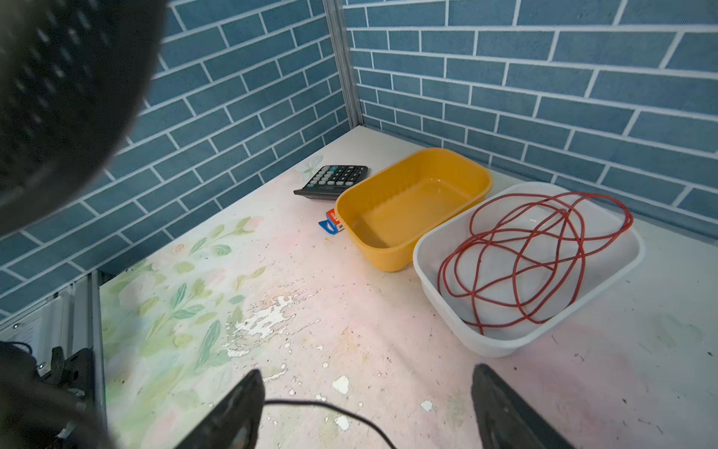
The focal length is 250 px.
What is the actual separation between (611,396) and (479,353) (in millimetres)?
126

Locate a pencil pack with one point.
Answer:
[332, 224]

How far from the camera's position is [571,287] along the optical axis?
0.31 meters

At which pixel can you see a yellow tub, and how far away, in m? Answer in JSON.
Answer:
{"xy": [411, 206], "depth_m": 0.481}

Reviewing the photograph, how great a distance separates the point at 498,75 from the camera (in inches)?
17.63

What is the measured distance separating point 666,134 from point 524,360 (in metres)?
0.34

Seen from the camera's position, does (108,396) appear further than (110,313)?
No

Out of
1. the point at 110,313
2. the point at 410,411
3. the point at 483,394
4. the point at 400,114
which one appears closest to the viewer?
the point at 483,394

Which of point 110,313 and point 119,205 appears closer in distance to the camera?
point 110,313

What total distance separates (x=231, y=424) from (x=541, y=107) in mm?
548

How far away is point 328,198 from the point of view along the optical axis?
0.53 m

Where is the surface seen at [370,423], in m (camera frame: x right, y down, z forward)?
(0.005, 0.191, 0.274)

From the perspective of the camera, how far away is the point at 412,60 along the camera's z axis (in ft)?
1.83

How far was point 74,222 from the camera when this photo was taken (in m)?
0.48

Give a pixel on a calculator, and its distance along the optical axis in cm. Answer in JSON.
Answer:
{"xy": [337, 178], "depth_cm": 55.6}

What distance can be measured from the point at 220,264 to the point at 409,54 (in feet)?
1.86

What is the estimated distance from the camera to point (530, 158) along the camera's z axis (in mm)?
486

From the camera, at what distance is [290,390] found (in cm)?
31.1

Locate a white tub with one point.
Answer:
(423, 268)

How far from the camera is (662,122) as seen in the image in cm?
33.2

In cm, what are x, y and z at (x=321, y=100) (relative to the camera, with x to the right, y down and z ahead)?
(-12.5, -35.6, 71.6)
